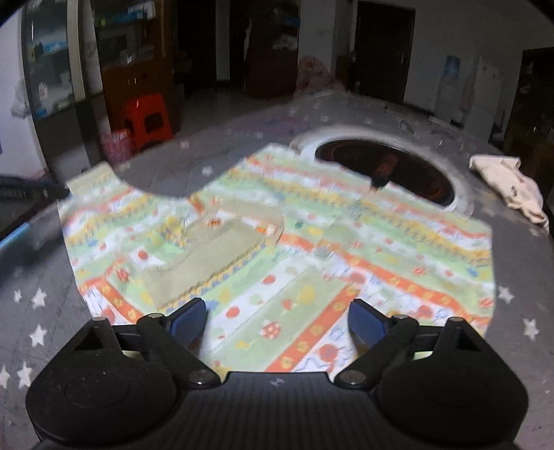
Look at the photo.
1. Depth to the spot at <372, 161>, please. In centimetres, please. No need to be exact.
39
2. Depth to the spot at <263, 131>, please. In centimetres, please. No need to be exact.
46
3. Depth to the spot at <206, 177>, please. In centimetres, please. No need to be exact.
32
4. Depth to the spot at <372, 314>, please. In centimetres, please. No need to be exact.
11
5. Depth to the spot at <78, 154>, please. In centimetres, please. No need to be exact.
142
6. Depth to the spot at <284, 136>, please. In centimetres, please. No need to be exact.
44
